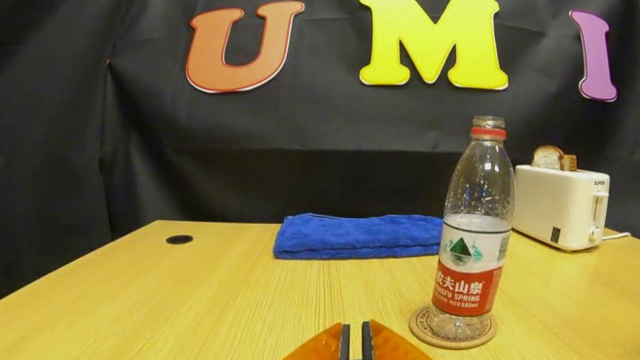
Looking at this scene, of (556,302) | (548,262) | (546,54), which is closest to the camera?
(556,302)

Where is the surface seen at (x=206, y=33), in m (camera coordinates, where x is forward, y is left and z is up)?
(0.715, 0.316, 0.447)

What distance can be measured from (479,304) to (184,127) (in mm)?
721

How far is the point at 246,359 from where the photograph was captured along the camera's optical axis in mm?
218

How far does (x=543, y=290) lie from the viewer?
293mm

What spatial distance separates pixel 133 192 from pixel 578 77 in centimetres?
119.2

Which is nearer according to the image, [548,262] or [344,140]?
[548,262]

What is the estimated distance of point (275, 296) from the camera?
34.2 centimetres

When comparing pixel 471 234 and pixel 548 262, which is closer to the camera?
pixel 471 234

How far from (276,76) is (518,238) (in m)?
0.652

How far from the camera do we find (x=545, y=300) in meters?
0.269

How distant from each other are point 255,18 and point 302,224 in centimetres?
60.7

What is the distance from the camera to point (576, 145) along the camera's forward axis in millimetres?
554

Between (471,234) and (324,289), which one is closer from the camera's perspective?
(471,234)

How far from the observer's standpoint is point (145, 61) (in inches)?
27.98

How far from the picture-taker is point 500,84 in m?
0.583

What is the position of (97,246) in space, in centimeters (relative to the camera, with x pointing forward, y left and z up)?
(68.2, 62.4, -19.3)

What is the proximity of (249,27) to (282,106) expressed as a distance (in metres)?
0.282

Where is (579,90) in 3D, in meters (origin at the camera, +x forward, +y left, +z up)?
(0.533, -0.619, 0.264)

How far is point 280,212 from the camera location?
0.684 meters

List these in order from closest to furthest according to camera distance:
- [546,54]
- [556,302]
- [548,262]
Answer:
[556,302] < [548,262] < [546,54]

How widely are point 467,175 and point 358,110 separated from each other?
46.1 cm

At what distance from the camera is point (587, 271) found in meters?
0.314
